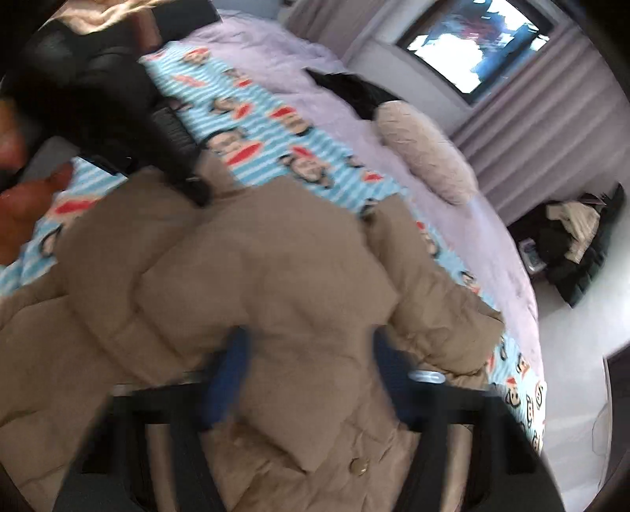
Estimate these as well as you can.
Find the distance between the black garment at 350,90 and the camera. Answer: It's 60.0 cm away.
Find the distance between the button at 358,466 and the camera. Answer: It's 12.8 cm away.
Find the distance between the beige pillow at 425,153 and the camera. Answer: It's 47.7 cm away.
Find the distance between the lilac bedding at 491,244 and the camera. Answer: It's 56.2 cm away.
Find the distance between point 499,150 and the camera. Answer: It's 105.9 cm away.
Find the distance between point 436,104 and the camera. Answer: It's 116.6 cm away.
